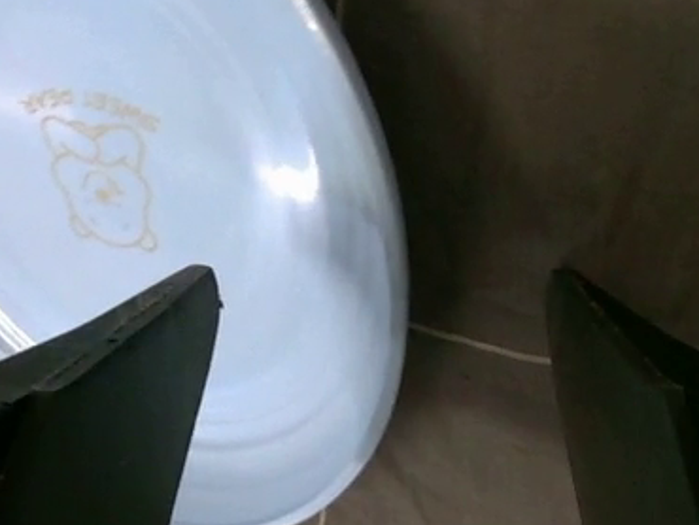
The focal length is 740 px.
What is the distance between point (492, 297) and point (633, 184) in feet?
0.132

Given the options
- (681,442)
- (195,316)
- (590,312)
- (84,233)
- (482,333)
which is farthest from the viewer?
(84,233)

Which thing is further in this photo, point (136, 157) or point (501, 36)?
point (136, 157)

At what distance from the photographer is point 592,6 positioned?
4.62 inches

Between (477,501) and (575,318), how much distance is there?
81mm

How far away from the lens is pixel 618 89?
0.122 m

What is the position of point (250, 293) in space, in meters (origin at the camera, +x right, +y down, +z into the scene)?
(-0.024, 0.007, 0.189)

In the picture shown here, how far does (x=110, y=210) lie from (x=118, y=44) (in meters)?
0.047

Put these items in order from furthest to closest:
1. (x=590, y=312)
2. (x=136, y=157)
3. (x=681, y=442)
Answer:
1. (x=136, y=157)
2. (x=590, y=312)
3. (x=681, y=442)

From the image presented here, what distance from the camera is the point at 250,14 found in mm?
143

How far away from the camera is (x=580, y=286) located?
12.7 centimetres

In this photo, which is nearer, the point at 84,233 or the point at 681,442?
the point at 681,442

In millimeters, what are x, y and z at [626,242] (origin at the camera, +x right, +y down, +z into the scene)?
(52, -4, 135)

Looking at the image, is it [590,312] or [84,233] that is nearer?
[590,312]

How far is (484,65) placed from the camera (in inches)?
5.16

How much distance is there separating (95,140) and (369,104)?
0.093 meters

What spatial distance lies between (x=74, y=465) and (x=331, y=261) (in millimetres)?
79

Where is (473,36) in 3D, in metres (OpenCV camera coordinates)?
(0.022, -0.041, 0.129)

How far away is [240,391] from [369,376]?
5.8cm

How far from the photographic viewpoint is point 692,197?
0.125m

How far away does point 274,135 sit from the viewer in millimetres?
159

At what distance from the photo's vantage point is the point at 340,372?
0.170m

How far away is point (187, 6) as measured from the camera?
15.3 cm
